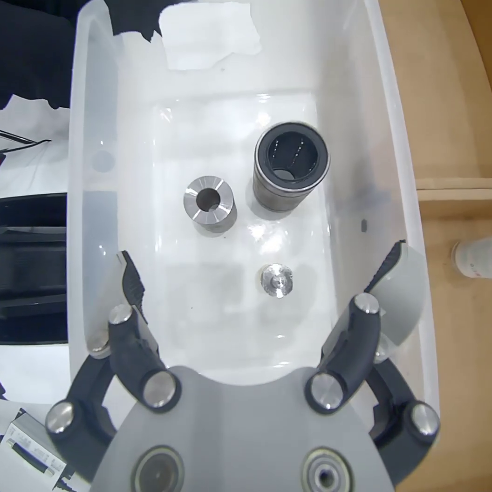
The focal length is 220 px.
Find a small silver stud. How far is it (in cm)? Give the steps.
Pixel: (276, 279)
Edges: (276, 263), (276, 297)
Apparent span = 297 - 263 = 34 px
Physical span ≈ 2.6 cm
Distance from the camera = focal length * physical span / apparent span = 220 * 2.6 / 34 = 16.8 cm
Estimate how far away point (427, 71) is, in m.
0.227
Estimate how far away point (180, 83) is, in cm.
20.5
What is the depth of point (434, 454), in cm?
19.2
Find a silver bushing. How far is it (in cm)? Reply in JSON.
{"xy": [208, 202], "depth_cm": 17.8}
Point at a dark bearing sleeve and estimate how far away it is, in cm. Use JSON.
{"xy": [291, 166], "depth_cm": 19.0}
